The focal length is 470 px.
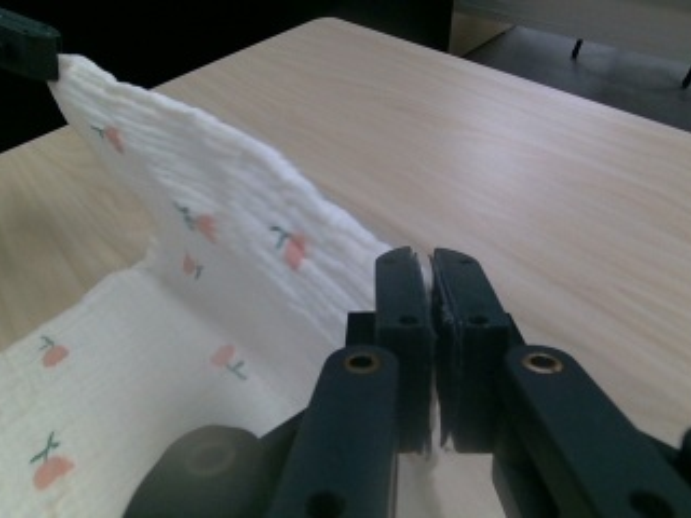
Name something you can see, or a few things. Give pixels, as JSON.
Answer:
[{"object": "cloth", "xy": [206, 227]}]

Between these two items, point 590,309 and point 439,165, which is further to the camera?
point 439,165

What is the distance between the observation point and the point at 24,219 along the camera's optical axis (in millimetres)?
398

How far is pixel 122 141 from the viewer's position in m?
0.232

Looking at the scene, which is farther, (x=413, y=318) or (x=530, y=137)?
(x=530, y=137)

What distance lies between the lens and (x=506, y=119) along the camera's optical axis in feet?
1.278

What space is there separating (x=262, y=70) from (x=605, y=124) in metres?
0.362

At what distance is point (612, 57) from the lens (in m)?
1.666

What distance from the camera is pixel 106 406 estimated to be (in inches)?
10.24

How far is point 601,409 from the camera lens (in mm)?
57

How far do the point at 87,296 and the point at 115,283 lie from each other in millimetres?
19

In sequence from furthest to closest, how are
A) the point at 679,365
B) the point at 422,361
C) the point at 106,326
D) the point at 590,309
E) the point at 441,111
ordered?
the point at 441,111 → the point at 106,326 → the point at 590,309 → the point at 679,365 → the point at 422,361

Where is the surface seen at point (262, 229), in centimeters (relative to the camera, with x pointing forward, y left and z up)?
(18.6, 3.2, 1.1)

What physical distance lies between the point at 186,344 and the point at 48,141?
1.090 feet

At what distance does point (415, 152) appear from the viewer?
37.7 cm

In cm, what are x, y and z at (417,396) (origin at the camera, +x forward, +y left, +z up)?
(7.9, -1.2, -2.3)

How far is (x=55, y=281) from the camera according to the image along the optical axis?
1.109 feet

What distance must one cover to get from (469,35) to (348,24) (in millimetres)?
1411
